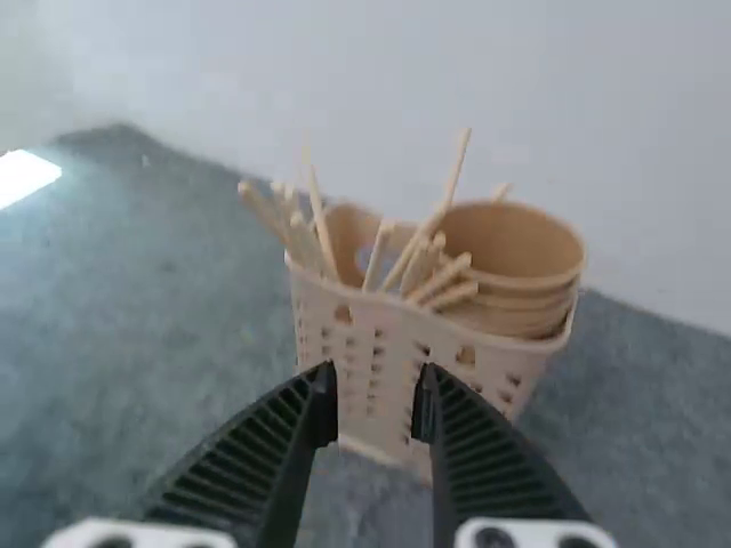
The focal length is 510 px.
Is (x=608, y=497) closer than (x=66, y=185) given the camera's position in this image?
Yes

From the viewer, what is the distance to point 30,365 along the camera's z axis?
39.5 cm

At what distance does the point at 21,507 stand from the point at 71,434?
2.08 inches

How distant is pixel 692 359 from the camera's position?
1.485 feet

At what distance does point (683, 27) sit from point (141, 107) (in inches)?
25.05

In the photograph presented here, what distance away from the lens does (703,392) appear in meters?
0.43

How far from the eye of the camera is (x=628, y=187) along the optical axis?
0.45 m

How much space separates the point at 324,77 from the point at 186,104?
22.1 centimetres

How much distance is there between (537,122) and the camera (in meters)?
0.46

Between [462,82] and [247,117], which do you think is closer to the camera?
[462,82]

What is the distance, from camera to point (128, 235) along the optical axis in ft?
1.72

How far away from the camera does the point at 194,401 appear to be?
1.238ft

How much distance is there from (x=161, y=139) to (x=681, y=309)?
25.88 inches

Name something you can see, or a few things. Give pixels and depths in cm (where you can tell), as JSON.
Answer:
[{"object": "pale wall", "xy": [456, 69], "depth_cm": 46.7}, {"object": "beige perforated basket", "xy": [399, 341]}]

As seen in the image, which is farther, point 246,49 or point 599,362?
point 246,49

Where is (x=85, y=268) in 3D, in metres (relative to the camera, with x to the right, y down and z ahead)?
(-0.271, -0.006, 0.482)

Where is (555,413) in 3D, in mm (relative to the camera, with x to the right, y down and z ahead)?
(139, 108, 401)

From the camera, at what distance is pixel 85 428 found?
1.168 ft
